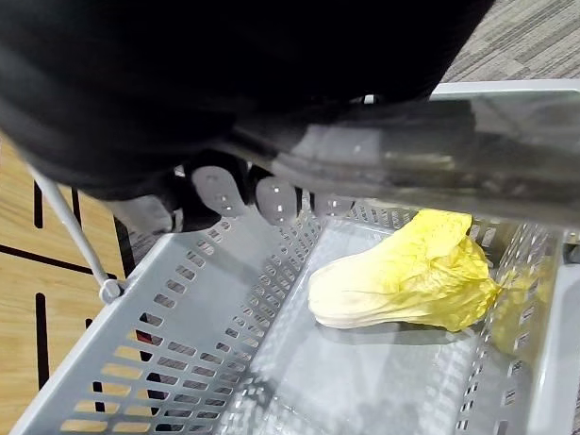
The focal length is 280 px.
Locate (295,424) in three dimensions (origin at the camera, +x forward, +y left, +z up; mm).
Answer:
(282, -6, -210)

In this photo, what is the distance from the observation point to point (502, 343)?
0.181 metres

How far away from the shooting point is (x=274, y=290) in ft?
1.094

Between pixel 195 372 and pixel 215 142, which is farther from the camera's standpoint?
pixel 195 372

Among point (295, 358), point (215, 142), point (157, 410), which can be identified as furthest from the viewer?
point (295, 358)

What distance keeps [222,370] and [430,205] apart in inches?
11.83

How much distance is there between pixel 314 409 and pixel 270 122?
1.016 ft

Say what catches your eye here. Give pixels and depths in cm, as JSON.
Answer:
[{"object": "pale yellow leafy cabbage", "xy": [401, 283], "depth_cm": 26.8}]

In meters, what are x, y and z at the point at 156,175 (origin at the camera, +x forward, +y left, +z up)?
(0.070, 0.033, 0.010)

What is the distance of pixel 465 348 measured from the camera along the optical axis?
258mm

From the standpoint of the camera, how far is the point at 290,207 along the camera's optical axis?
88 millimetres

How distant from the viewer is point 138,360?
0.204 m

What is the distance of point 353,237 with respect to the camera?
370 millimetres

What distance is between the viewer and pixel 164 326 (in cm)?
21.8

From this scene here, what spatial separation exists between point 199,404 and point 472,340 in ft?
0.863

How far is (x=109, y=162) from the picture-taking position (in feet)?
0.195

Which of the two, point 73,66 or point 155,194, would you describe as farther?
point 155,194

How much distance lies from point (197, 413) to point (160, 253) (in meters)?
0.181
